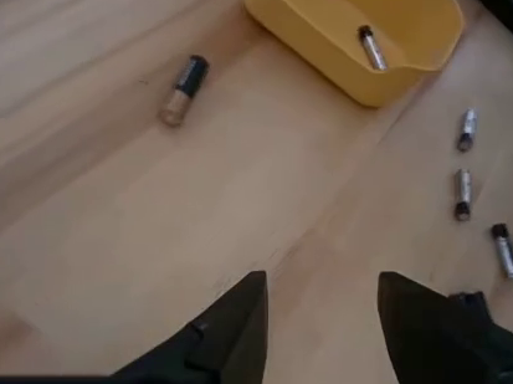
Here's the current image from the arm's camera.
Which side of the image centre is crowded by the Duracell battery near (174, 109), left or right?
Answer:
Left
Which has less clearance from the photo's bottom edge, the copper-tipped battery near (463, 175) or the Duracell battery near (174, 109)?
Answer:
The copper-tipped battery
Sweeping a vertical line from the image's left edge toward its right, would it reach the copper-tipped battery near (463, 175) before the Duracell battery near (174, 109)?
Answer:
No
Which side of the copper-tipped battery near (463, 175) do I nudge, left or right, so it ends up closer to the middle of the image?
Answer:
Right
